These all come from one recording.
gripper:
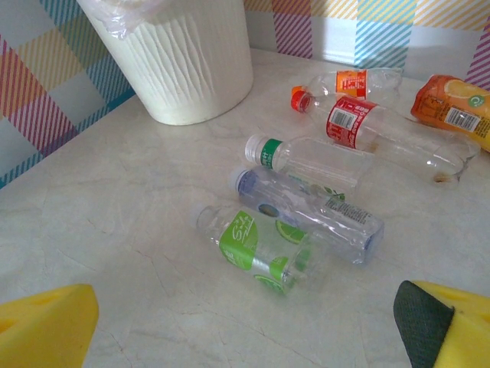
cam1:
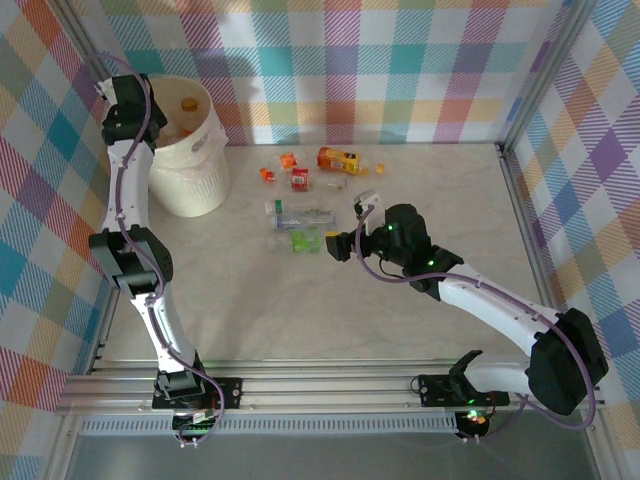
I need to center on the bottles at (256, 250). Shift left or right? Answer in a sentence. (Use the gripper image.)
Aligning the TCP with the bottles at (256, 250) requires a shift to the right.
